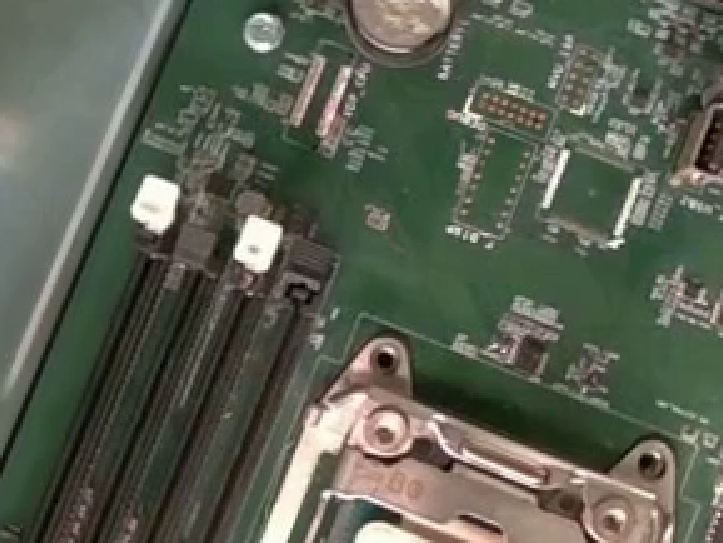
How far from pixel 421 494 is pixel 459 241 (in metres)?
0.05

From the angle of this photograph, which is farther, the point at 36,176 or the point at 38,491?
the point at 38,491

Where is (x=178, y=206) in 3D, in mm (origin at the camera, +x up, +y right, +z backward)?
(12, -35, -190)

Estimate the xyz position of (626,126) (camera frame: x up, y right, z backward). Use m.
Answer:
(0.029, 0.052, -0.194)

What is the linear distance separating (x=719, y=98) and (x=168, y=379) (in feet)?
0.38

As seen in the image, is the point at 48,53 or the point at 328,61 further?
the point at 328,61

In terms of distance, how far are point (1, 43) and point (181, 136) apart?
0.06 m

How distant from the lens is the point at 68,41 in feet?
0.52

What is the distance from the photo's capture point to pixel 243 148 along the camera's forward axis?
0.646 ft

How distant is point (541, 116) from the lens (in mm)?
194

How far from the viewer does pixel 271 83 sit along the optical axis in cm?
19.7

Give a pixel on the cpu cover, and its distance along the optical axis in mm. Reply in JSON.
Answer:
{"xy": [409, 459], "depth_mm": 187}

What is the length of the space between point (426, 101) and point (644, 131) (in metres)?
0.04

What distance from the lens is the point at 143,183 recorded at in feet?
0.65

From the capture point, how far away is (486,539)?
0.18 meters

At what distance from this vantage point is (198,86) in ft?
0.65

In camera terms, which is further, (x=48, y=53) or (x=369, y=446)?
(x=369, y=446)

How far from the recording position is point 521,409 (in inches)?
7.57
